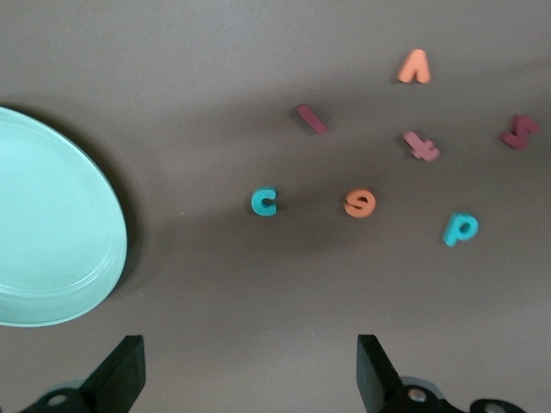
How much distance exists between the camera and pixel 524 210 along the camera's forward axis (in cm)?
33.4

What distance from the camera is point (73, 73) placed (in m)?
0.269

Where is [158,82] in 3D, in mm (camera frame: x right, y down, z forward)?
(-90, -96, 275)

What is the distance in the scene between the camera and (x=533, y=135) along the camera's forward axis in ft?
1.008

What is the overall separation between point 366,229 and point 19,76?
0.309 metres

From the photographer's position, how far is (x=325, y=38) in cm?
27.0

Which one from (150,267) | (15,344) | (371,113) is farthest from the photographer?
(15,344)

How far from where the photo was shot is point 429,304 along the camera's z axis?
37.0cm

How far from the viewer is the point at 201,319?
0.362 meters

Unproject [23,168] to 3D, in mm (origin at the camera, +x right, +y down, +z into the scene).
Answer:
(-203, -31, 287)

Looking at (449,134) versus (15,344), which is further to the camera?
(15,344)

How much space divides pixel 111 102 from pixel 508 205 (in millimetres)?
357

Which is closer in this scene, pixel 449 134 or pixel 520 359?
pixel 449 134

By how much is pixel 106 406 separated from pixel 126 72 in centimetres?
23.5

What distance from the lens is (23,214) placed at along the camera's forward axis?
30.2 centimetres

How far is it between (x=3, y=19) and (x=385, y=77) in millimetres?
283

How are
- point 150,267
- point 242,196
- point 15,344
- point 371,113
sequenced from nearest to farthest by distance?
point 371,113 < point 242,196 < point 150,267 < point 15,344

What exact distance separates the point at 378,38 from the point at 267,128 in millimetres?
109

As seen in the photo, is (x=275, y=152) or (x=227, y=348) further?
(x=227, y=348)

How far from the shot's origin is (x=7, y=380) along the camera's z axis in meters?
0.378

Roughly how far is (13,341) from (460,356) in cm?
47.4

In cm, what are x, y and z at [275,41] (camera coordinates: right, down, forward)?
(0.0, -12.4, 26.9)

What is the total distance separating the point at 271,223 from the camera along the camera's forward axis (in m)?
0.325
